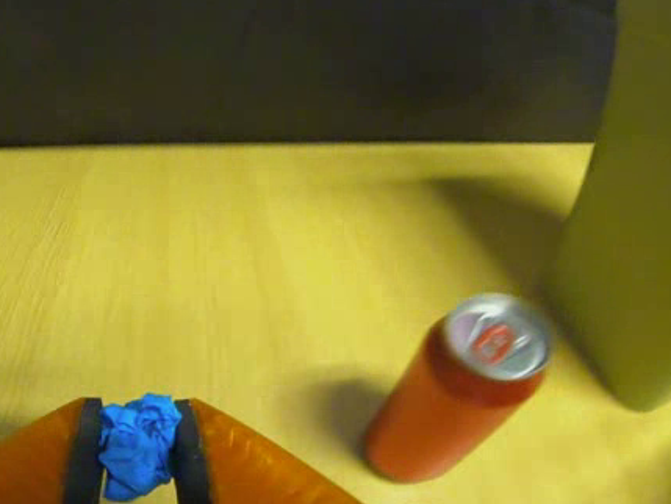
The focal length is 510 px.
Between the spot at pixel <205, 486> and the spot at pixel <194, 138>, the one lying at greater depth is the spot at pixel <194, 138>.
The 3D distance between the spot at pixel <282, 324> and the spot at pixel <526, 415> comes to 0.197 m.
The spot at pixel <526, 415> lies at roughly 0.322 m from the camera.
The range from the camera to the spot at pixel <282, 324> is 0.351 m.
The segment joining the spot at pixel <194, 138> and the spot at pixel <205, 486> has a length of 0.454 m.
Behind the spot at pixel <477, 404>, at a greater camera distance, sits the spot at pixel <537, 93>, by 0.321 m.
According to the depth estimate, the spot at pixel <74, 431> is 0.110 m from the camera.
